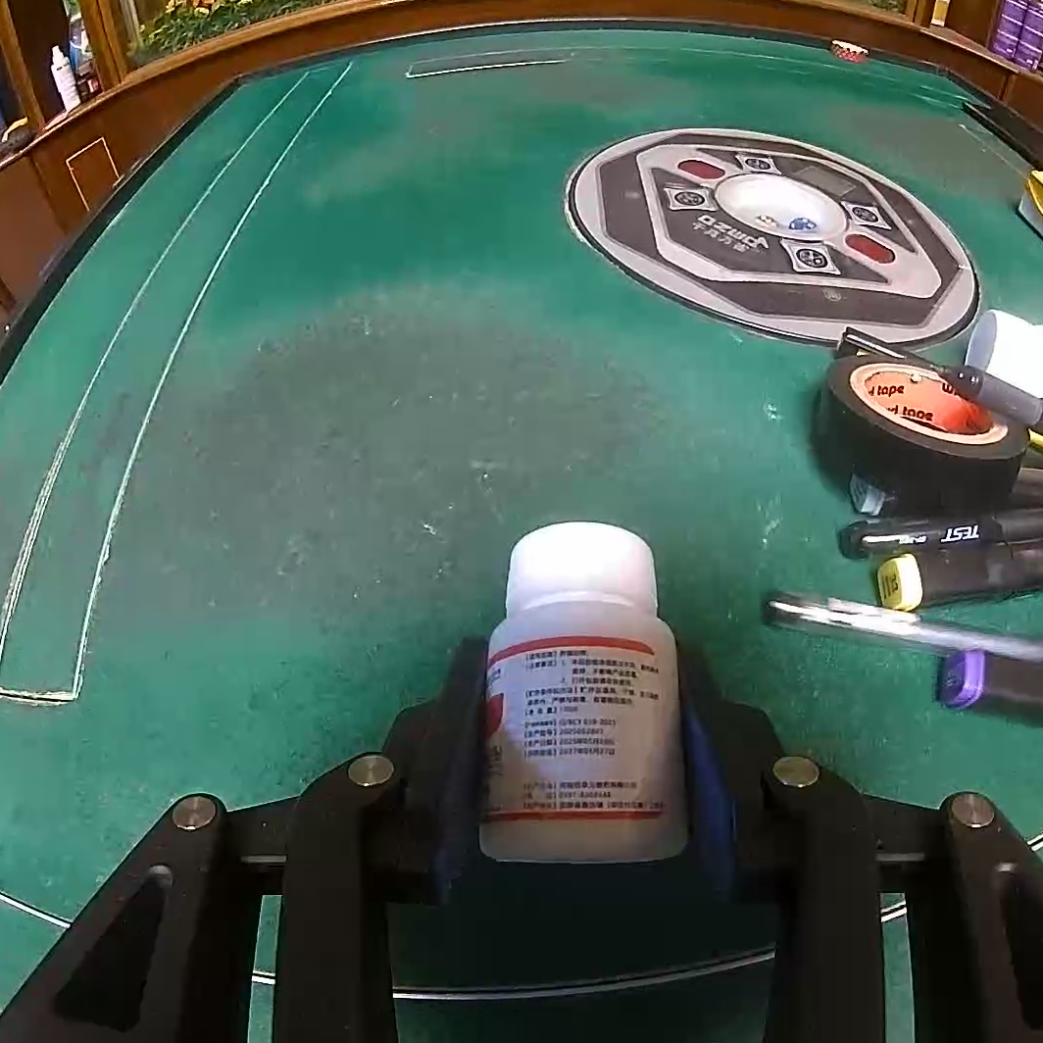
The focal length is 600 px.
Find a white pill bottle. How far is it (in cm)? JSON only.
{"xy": [583, 704], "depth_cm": 9.0}
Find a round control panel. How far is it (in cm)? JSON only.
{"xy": [771, 234], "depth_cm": 22.6}
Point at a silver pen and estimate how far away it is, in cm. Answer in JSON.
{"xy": [899, 624], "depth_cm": 12.9}
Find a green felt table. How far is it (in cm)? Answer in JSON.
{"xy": [291, 409], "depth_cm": 17.2}
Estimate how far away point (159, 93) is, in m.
0.81
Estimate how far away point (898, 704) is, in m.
0.12
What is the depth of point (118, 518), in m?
0.15
